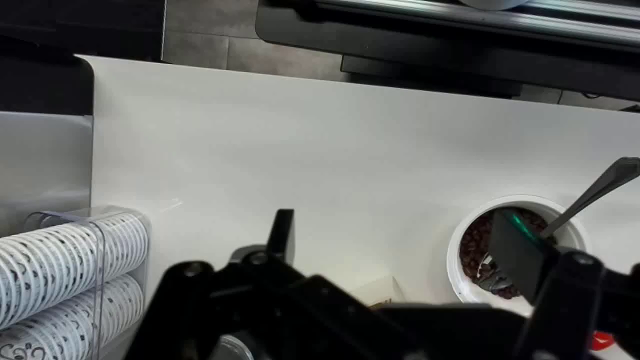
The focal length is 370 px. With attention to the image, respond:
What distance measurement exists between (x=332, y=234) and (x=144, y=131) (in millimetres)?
310

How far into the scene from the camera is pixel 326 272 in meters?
0.508

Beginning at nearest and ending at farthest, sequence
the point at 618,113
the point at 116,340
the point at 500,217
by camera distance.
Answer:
the point at 500,217, the point at 618,113, the point at 116,340

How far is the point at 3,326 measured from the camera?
0.372m

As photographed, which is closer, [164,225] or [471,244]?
[471,244]

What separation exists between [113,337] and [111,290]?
6.2 centimetres

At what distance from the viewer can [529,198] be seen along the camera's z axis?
1.320ft

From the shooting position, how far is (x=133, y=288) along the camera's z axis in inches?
21.57

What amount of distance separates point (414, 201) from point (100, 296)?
0.435 m

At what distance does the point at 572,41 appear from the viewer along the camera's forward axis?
0.413m

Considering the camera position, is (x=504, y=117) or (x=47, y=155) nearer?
(x=504, y=117)

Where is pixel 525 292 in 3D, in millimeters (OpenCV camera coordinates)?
(74, 40, 133)

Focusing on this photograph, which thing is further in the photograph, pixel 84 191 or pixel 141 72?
pixel 84 191

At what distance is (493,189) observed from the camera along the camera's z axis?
452 mm

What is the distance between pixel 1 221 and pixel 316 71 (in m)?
0.921

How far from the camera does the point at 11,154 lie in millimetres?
499

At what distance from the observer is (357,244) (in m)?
0.494

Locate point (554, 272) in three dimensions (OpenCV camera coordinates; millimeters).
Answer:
(65, 25, 103)

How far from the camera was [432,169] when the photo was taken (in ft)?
1.517

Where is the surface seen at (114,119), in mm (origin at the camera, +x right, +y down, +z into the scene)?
(-305, -91, 539)

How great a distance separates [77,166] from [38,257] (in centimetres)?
19.2

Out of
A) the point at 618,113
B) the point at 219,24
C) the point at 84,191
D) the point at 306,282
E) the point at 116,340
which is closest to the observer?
the point at 306,282

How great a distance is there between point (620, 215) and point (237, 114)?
48.8cm
